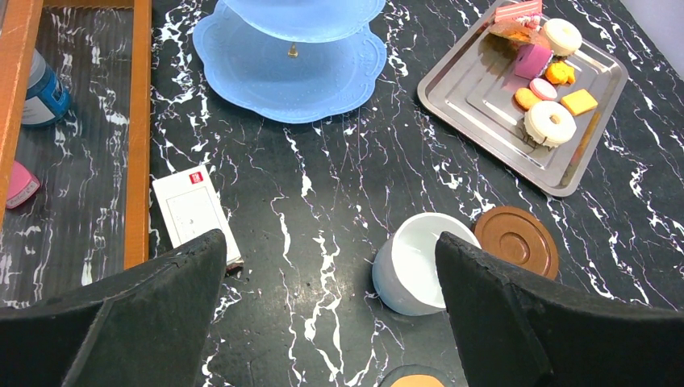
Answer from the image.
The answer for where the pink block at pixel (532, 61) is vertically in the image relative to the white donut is up.
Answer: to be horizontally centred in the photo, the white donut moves left.
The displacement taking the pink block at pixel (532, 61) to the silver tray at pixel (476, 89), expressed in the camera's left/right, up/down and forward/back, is 4 in to the left, 2 in down and 0 in back.
